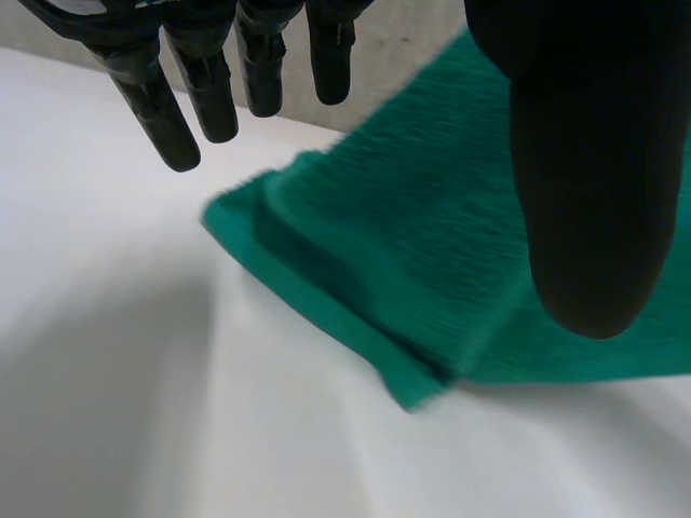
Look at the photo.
Give me the range from the camera to point 339,131. In millimetres, please. Tell me briefly. -> The distance from the camera to point 339,131 is 733 mm.
Which of these two is further from the camera: point 55,37, point 390,78? Use a full sentence. -> In terms of distance to the camera, between point 55,37 and point 390,78 the larger belongs to point 390,78.
Need depth of point 298,16 from the camera. In millimetres, please. Use a full sentence. -> In this image, the depth of point 298,16 is roughly 625 mm.
Could you estimate how far point 294,40 is from the camera in millimetres? Tell me briefly. -> The camera sees point 294,40 at a depth of 641 mm.
Let me know the depth of point 18,40. In millimetres, please. Use a full sentence. -> In this image, the depth of point 18,40 is roughly 566 mm.
If I drew a straight line from point 298,16 to point 294,40, how long would it be in millimetres? Tell me briefly. -> distance from point 298,16 to point 294,40 is roughly 33 mm
